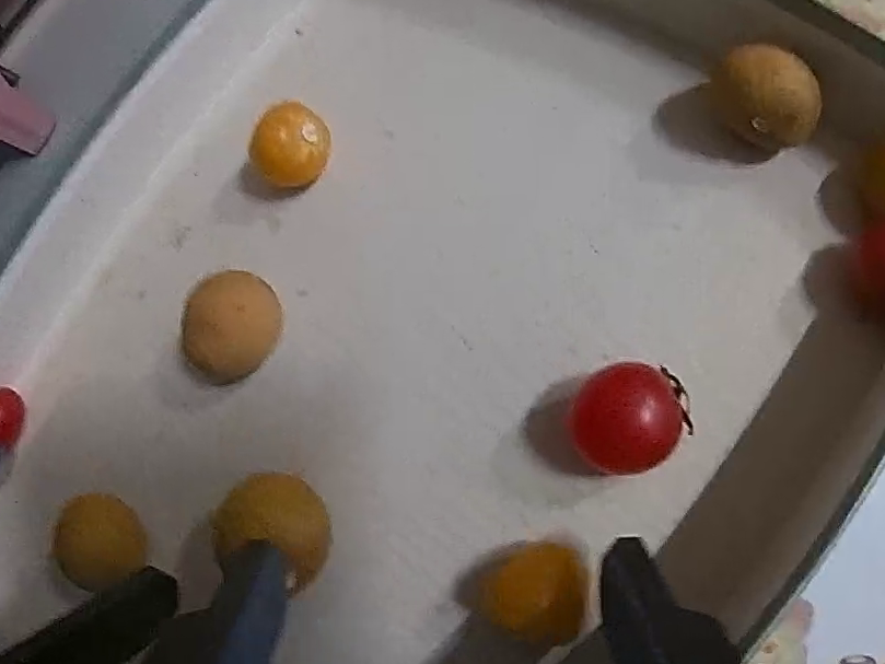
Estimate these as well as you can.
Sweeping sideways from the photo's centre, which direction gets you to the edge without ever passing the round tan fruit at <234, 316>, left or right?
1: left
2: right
2
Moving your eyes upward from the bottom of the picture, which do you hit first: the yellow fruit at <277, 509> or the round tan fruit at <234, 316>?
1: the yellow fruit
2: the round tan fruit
1
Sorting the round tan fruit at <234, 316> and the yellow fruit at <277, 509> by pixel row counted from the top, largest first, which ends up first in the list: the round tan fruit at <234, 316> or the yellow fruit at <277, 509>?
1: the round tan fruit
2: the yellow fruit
2
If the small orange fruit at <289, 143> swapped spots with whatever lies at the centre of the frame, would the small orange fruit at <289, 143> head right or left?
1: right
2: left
1
